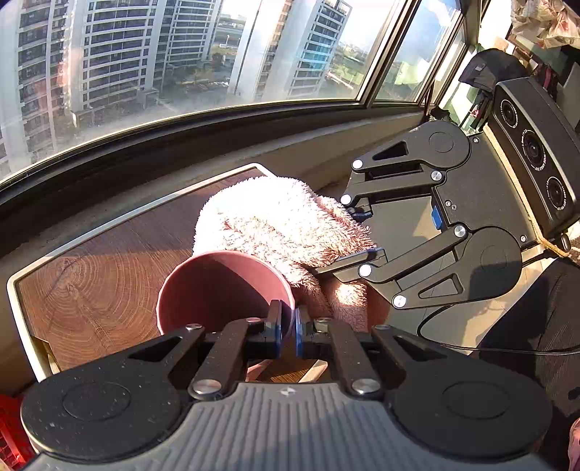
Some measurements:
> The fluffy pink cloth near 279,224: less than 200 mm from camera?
yes
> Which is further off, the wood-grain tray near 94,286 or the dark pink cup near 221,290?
Farther: the wood-grain tray
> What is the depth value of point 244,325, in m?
Around 0.104 m.
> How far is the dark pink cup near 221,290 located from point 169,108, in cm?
I get 35.0 cm.
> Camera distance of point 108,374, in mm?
Depth: 53 mm.
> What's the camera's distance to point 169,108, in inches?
About 14.8 in.
